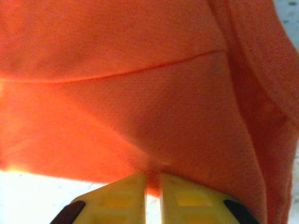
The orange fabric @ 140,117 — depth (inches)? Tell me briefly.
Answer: 3.7 in, roughly.
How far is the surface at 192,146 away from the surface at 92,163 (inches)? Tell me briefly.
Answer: 2.6 in
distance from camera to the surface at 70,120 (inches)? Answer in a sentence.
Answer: The depth is 4.6 in.
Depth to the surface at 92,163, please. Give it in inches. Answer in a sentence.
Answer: It's roughly 4.7 in from the lens.
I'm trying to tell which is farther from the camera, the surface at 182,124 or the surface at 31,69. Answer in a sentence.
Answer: The surface at 31,69 is the more distant one.
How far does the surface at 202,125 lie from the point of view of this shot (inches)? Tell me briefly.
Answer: Approximately 3.5 in.
